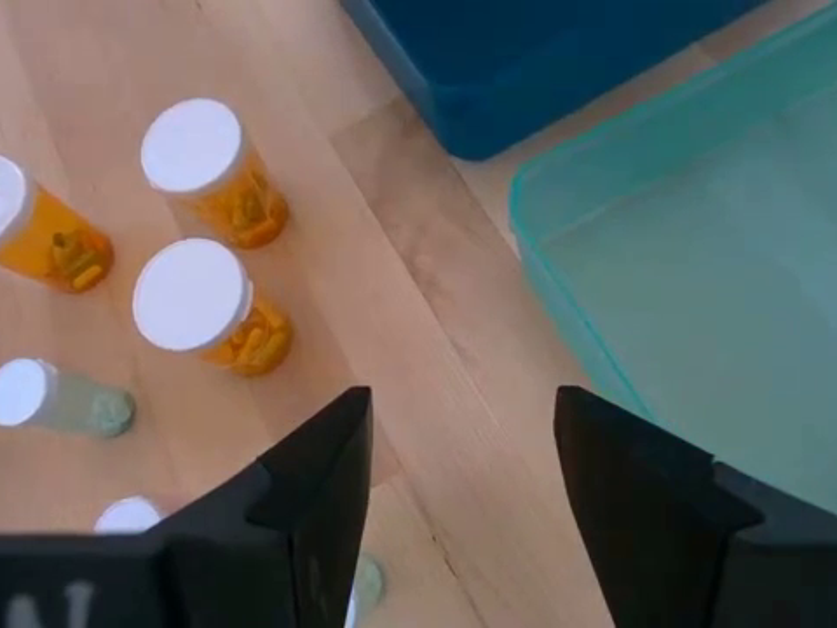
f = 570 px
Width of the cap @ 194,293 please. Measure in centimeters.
4.3

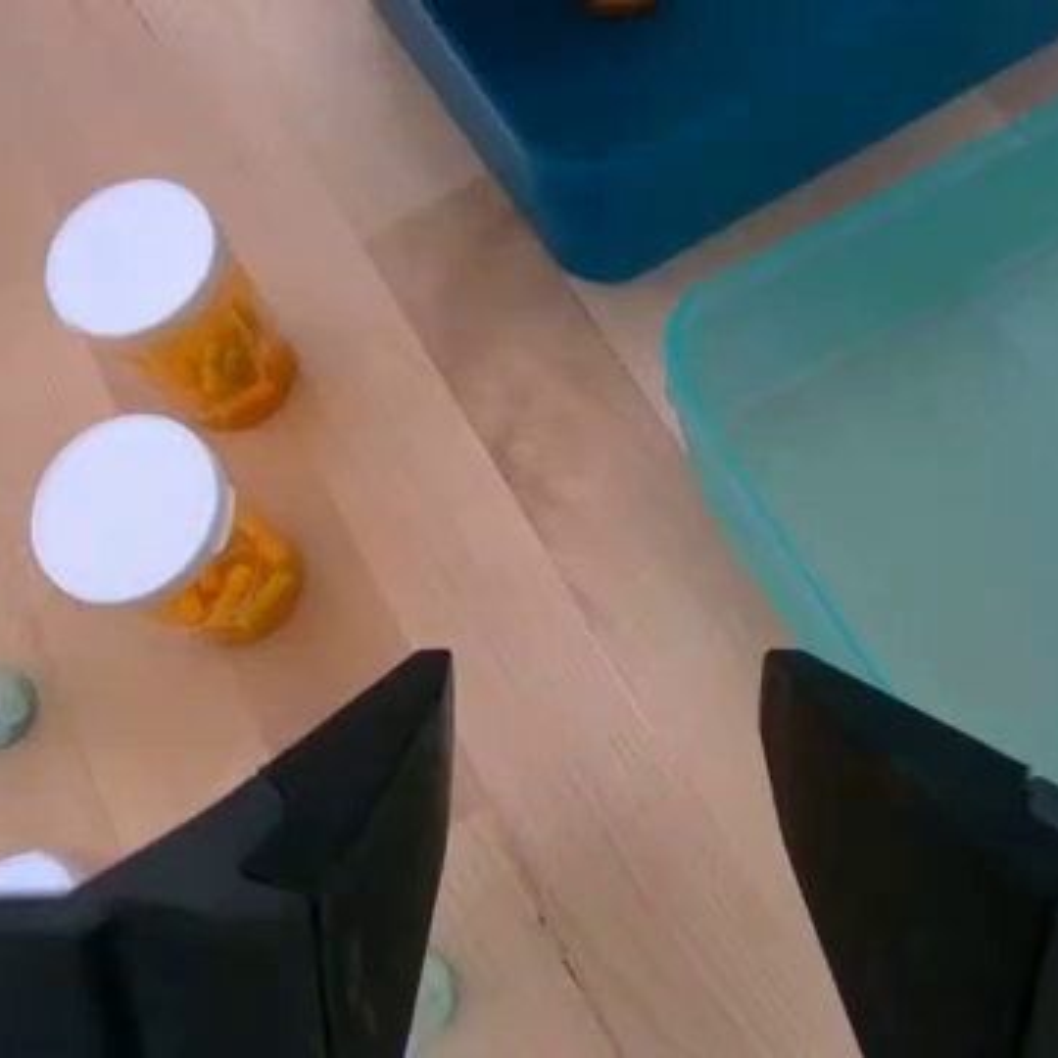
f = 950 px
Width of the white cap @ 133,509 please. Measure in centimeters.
4.4

